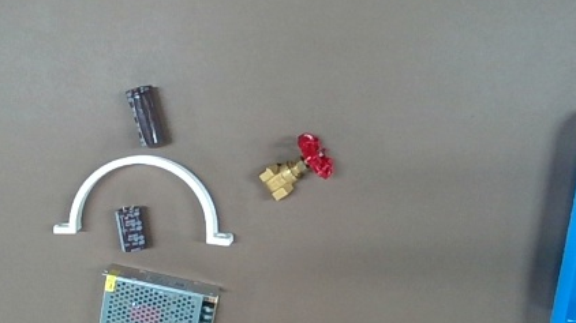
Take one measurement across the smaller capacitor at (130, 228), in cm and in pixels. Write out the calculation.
Real span ≈ 5.1 cm
Endpoints: (127, 206), (134, 252)
Span in the image = √((134 − 127)² + (252 − 206)²) = 47 px
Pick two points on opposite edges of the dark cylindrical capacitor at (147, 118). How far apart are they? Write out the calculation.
Real span ≈ 6.3 cm
Endpoints: (139, 86), (154, 146)
Span in the image = √((154 − 139)² + (146 − 86)²) = 62 px
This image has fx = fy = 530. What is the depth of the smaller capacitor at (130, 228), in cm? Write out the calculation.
Distance = focal length × real span ÷ span in the image = 530 × 5.1 ÷ 47 = 57.5 cm
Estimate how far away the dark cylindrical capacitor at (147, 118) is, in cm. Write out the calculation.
Distance = focal length × real span ÷ span in the image = 530 × 6.3 ÷ 62 = 53.9 cm
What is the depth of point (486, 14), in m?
0.533
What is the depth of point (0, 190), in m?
0.607
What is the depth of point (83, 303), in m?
0.629
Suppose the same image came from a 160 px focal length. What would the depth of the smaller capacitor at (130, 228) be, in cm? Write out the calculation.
Distance = focal length × real span ÷ span in the image = 160 × 5.1 ÷ 47 = 17.4 cm
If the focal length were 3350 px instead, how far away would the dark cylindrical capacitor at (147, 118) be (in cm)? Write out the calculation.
Distance = focal length × real span ÷ span in the image = 3350 × 6.3 ÷ 62 = 340.4 cm
